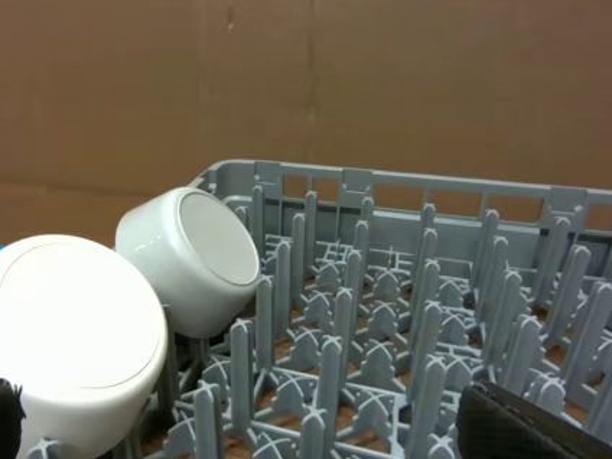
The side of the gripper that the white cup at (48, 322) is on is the left.
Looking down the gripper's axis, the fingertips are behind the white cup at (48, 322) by 11 cm.
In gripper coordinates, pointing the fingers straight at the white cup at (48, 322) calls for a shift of 9 cm left and 6 cm down.
